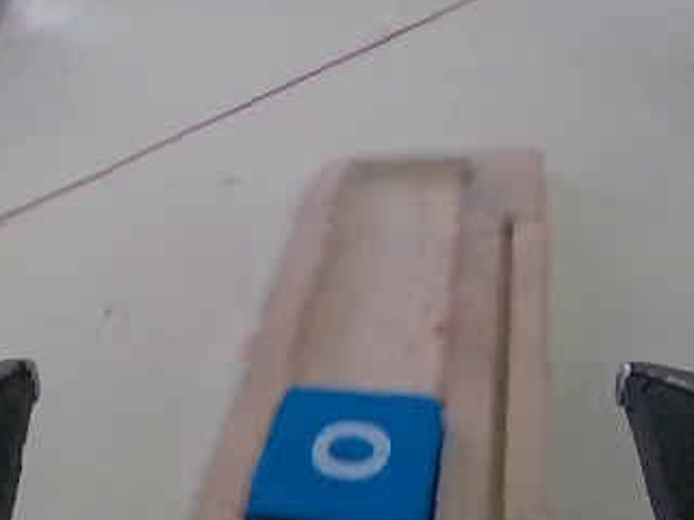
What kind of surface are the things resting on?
They are resting on a pale, off-white flat surface with a thin reddish line across it.
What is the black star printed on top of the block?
It's a white ring, not a black star.
Can you tell if pixel [345, 66] is more than 20 centimetres away from the camera? Return JSON.
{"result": true}
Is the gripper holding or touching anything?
No, the gripper's fingers are open and not holding or touching anything.
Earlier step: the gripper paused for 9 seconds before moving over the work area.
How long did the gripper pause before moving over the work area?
The gripper paused for 9 seconds.
